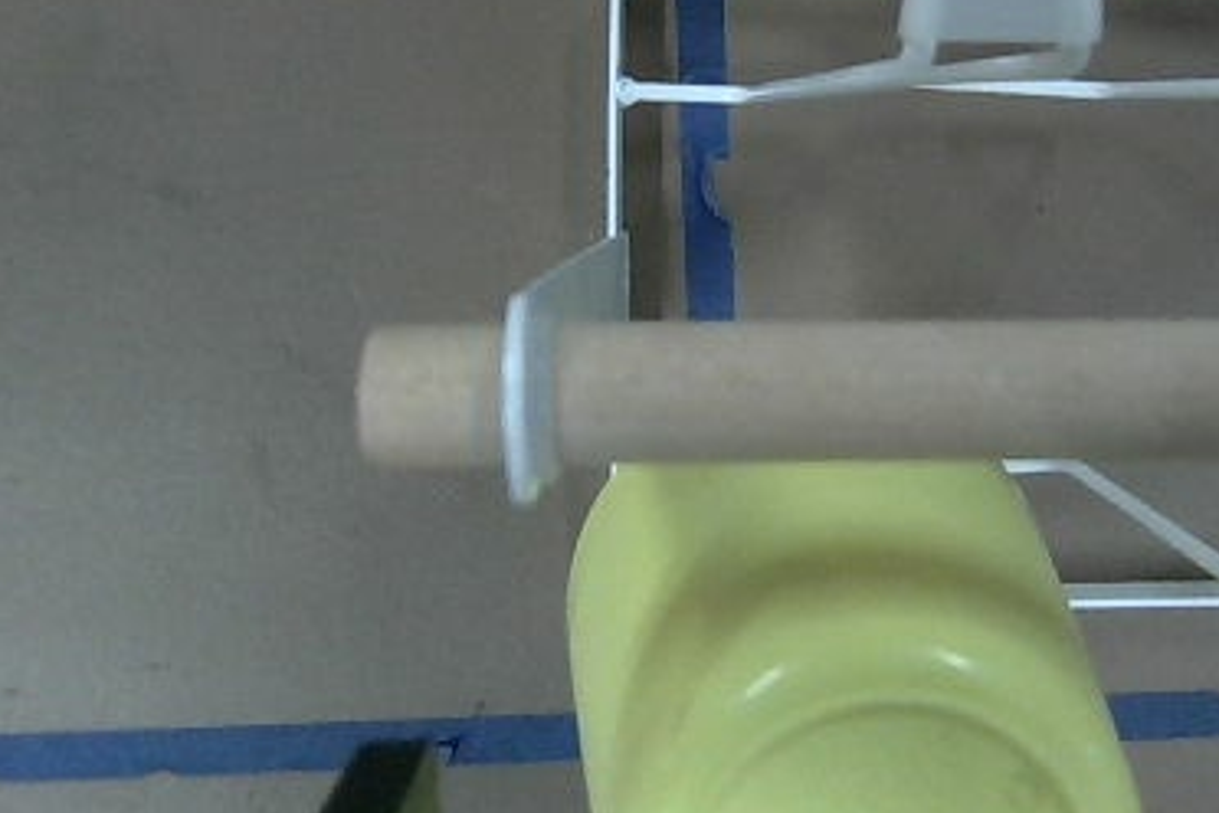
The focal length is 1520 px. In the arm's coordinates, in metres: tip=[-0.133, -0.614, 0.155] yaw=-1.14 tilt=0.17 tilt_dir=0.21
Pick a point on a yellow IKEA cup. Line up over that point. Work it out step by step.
Yellow IKEA cup: at (856, 775)
Where the gripper would land: (892, 765)
Gap right in the image: about -0.004 m
Gap up in the image: about 0.000 m
Image right, in the arm's axes = (cos(yaw), sin(yaw)) = (cos(-1.14), sin(-1.14)) = (0.418, -0.909)
Image up, in the arm's axes = (-sin(yaw), cos(yaw)) = (0.909, 0.418)
Move = gap right * image right + gap up * image up = -0.004 * (0.418, -0.909) + 0.000 * (0.909, 0.418) = (-0.002, 0.004) m
Goal = tip + move = (-0.133, -0.614) + (-0.002, 0.004) = (-0.135, -0.610) m
Distance to move = sqrt((-0.002)^2 + 0.004^2) = 0.004 m
Already lined up (within 0.02 m)? 0.004 < 0.02, so yes
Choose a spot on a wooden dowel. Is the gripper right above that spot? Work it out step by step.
Wooden dowel: at (915, 388)
Where the gripper would land: (892, 765)
Gap right in the image: about 0.001 m
Gap up in the image: about 0.040 m
Image right, in the arm's axes = (cos(yaw), sin(yaw)) = (cos(-1.14), sin(-1.14)) = (0.418, -0.909)
Image up, in the arm's axes = (-sin(yaw), cos(yaw)) = (0.909, 0.418)
Move = gap right * image right + gap up * image up = 0.001 * (0.418, -0.909) + 0.040 * (0.909, 0.418) = (0.037, 0.016) m
Goal = tip + move = (-0.133, -0.614) + (0.037, 0.016) = (-0.096, -0.598) m
Distance to move = sqrt(0.037^2 + 0.016^2) = 0.040 m
Lined up (within 0.02 m)? 0.040 >= 0.02, so no
